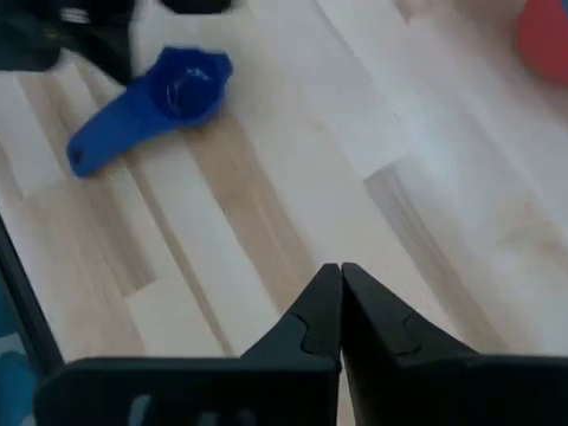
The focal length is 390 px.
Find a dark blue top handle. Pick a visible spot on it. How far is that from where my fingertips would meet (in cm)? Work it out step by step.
Where the fingertips would meet: pixel (337, 279), depth ≈ 10.9 cm
Dark blue top handle: pixel (172, 99), depth ≈ 26.0 cm
Forward = object depth - fingertip depth = 26.0 - 10.9 = 15.1 cm
Right of the fingertips ≈ -9.8 cm
Down from the fingertips ≈ -9.6 cm
Straight-line distance = √(forward² + right² + down²) = √(15.1² + (-9.8)² + (-9.6)²) = 20.4 cm
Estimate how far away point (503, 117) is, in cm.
25.0
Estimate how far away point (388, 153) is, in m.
0.253
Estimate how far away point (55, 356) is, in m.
0.251
